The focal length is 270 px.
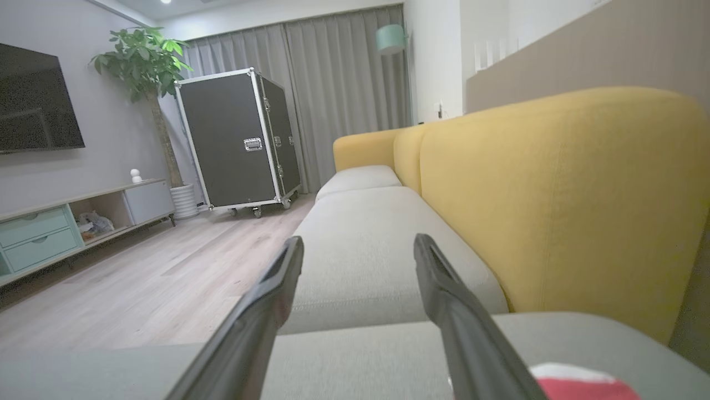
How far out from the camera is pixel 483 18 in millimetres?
1459

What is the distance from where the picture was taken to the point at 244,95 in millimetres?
2319

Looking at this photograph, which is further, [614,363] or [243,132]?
[243,132]

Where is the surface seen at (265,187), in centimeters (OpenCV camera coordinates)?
(-84.0, -32.3, 255.6)

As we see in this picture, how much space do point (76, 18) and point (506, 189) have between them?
11.863 feet

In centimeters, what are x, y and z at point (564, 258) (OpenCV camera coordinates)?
(36.4, 6.3, 46.7)

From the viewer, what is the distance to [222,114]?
2.366 metres

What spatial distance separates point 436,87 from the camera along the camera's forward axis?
2.135 metres

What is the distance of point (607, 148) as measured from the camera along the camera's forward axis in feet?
1.339

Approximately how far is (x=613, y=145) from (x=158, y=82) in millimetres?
3677

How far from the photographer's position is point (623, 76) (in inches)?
23.39

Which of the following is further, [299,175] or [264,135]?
[299,175]

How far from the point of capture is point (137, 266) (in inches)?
71.60

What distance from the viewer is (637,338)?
34.2cm

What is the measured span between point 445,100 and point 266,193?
1.712 metres

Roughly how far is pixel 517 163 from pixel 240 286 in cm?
130.7

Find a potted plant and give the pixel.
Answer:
[143,66]

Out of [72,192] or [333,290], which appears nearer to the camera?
[333,290]
